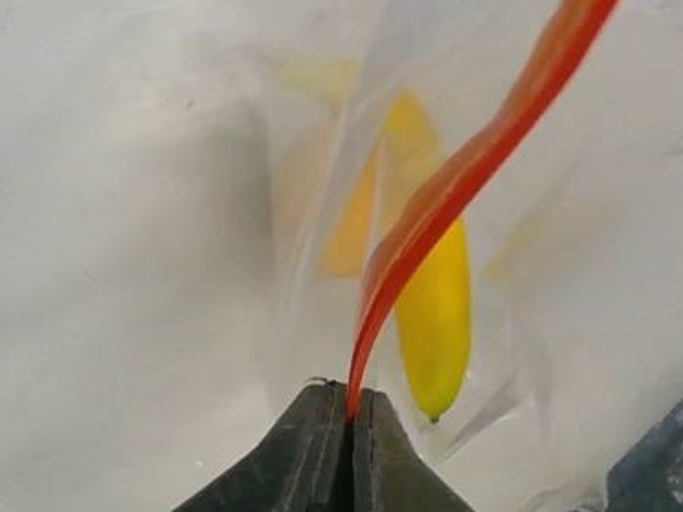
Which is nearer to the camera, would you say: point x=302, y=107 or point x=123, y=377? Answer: point x=123, y=377
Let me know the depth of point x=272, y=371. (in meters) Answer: 0.374 m
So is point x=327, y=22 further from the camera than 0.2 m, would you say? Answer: yes
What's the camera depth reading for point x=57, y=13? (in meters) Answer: 0.338 m
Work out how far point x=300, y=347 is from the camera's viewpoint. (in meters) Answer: 0.382 m
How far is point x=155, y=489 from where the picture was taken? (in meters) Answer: 0.335 m
